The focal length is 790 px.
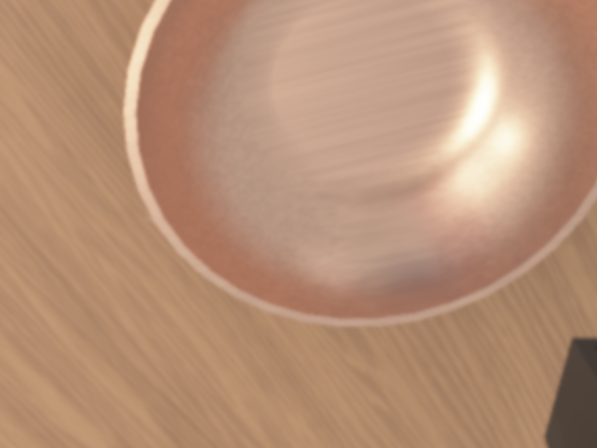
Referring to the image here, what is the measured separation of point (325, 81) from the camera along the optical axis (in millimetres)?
241

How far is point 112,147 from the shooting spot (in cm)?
25.2

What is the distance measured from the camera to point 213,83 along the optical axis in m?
0.233

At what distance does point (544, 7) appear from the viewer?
0.219 metres

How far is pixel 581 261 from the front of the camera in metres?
0.291

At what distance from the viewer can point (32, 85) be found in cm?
23.9

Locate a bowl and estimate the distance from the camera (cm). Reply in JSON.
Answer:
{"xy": [381, 91], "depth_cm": 24.5}

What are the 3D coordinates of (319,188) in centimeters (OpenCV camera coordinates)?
(0.7, -1.2, 26.0)

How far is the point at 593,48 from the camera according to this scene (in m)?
0.216

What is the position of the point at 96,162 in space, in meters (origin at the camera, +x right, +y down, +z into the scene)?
(-0.067, -0.020, 0.255)

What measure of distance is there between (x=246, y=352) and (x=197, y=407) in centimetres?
3.5

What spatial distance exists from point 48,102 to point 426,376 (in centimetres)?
17.9

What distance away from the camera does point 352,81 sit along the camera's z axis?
0.242 m

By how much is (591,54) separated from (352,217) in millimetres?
88
